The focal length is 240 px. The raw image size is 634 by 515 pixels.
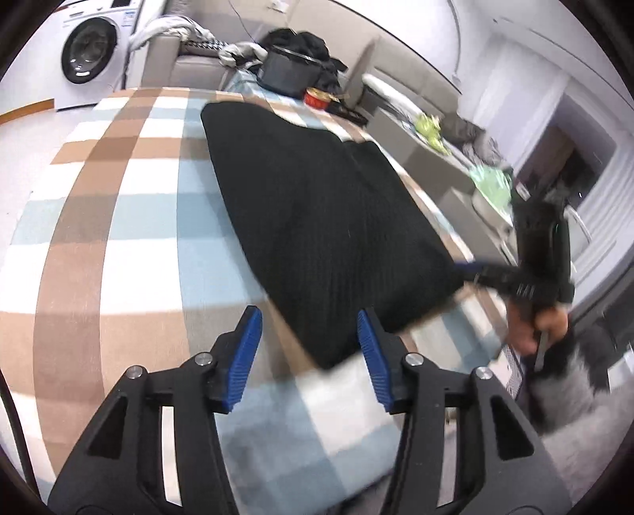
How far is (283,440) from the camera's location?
0.415 feet

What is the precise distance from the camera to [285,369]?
0.16 m

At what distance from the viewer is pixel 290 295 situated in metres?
0.20

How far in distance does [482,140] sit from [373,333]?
2.98 meters

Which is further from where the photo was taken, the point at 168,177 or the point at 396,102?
the point at 396,102

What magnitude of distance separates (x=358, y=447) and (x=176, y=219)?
25.7 cm

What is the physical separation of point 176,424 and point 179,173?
27.5 cm

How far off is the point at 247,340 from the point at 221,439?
9.0 cm

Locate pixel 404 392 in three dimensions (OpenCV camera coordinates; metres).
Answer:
(0.032, 0.047, 0.065)

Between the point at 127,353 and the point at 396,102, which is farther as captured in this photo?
the point at 396,102

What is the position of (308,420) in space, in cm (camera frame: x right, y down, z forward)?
(0.0, 12.2, 14.3)

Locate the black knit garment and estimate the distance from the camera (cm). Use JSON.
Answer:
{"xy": [324, 222], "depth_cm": 25.3}

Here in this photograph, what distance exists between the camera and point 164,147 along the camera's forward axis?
0.895 feet

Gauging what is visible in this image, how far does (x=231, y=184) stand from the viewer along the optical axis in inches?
10.01

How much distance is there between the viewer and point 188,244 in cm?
19.9

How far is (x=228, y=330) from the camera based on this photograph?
16.7 centimetres

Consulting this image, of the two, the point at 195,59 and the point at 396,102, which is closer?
the point at 195,59

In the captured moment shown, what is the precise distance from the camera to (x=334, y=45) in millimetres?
2195

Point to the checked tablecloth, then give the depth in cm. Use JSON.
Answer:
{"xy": [111, 246], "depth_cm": 16.2}
